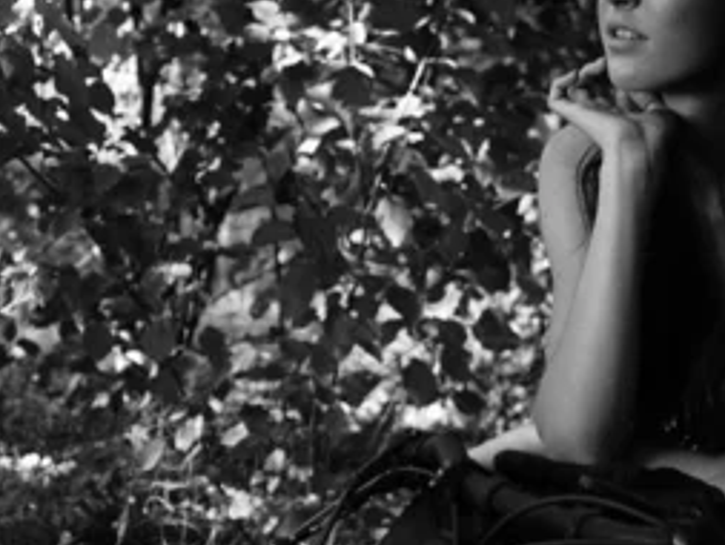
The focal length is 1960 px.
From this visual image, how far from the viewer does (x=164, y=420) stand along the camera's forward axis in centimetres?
425

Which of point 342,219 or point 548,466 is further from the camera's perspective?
point 342,219

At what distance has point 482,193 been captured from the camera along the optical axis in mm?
4167

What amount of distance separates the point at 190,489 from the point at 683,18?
2.34m

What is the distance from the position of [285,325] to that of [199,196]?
0.39m

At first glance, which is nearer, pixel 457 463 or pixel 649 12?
pixel 457 463

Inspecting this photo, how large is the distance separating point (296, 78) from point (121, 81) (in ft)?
3.77

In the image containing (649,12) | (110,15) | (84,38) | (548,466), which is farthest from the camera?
(110,15)

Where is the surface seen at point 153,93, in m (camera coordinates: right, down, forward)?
(-0.50, -0.43, 4.67)

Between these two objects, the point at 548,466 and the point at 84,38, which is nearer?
the point at 548,466

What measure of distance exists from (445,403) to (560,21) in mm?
953

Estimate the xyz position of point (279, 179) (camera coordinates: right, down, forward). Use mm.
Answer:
(-165, -185, 3891)

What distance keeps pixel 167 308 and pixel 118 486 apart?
78cm

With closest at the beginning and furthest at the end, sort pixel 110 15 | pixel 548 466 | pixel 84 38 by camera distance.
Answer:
pixel 548 466 < pixel 84 38 < pixel 110 15

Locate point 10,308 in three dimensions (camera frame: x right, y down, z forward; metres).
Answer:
(-0.74, 0.07, 4.05)

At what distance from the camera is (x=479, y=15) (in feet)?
13.9

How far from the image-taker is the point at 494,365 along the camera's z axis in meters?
5.58

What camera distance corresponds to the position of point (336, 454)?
4964mm

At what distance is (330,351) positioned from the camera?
400 cm

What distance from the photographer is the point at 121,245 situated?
3834mm

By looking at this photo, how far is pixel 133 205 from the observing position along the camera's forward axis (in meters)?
3.83

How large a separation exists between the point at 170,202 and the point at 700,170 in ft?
5.28

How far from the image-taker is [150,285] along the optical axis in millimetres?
3964
